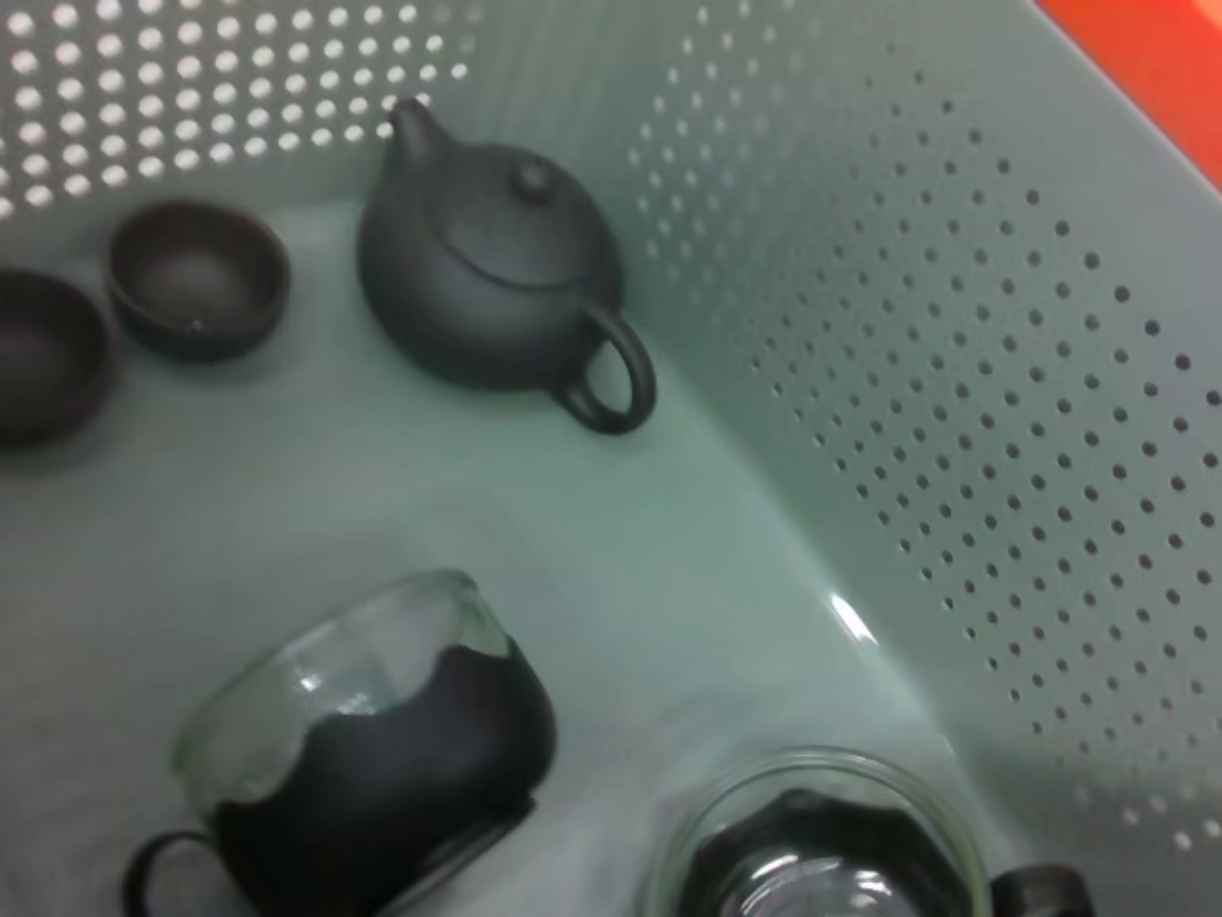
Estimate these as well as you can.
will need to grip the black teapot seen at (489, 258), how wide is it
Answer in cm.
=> 8.4 centimeters
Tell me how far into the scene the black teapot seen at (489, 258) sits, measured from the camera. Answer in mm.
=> 324 millimeters
